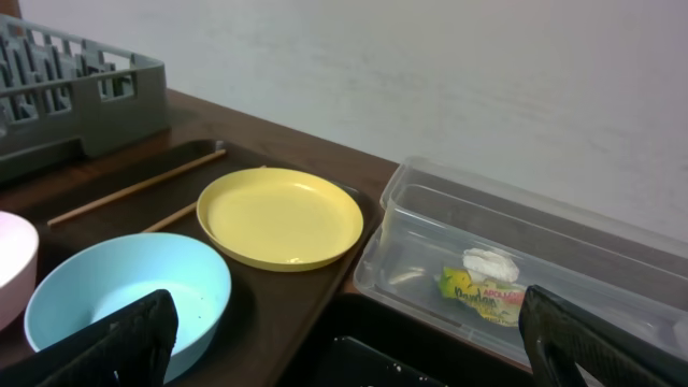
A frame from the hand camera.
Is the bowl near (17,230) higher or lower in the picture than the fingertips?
In the picture, the bowl near (17,230) appears higher than the fingertips.
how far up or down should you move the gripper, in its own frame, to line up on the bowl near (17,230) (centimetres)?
The gripper should go 6.4 centimetres down.
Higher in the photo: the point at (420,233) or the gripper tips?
In the photo, the point at (420,233) appears higher than the gripper tips.
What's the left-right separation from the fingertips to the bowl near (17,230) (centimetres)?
From here, 24.6 centimetres to the left.
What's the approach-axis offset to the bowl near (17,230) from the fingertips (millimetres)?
About 152 millimetres along the axis.
